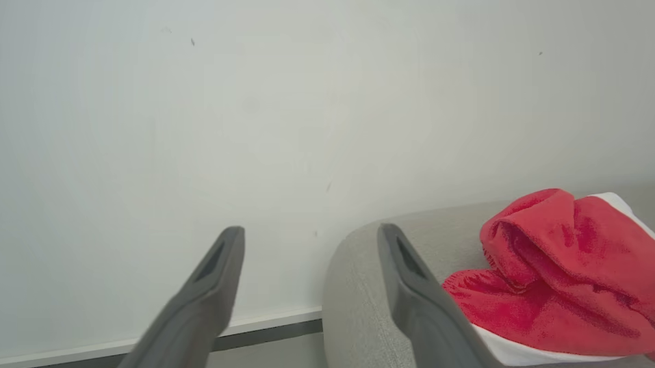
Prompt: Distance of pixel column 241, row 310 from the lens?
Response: 671 mm

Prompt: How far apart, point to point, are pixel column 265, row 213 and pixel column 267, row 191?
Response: 43 mm

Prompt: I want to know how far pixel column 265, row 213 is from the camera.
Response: 606 mm

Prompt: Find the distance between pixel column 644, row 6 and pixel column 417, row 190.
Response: 498 mm

